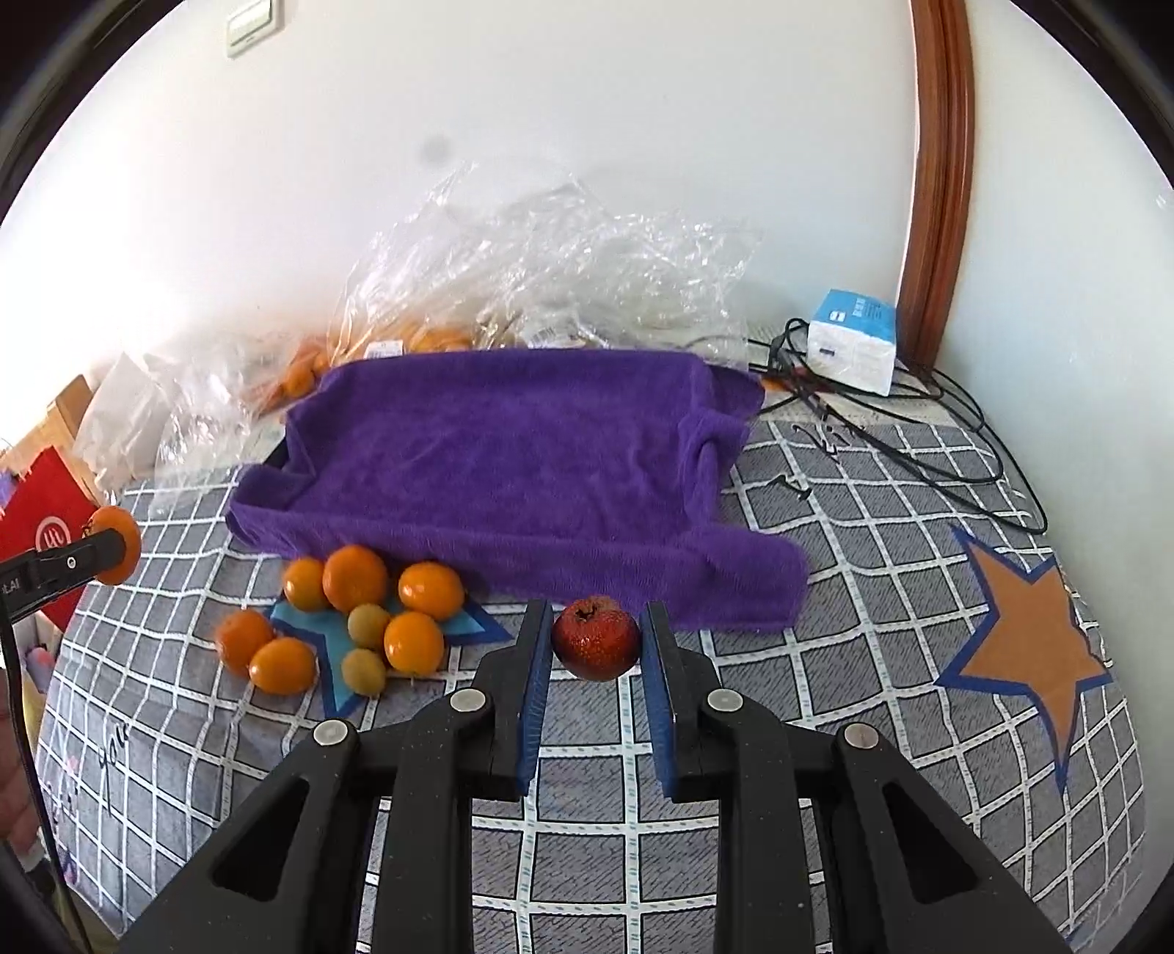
The checked tabletop near 843,558 appears at a camera distance of twenty-two centimetres.
By my estimate, the small red fruit near 594,637 is eleven centimetres from the camera.
The breadth of the small red fruit near 594,637 is about two centimetres.
Measured in 3D, the distance from the small red fruit near 594,637 to the checked tabletop near 843,558 is eighteen centimetres.
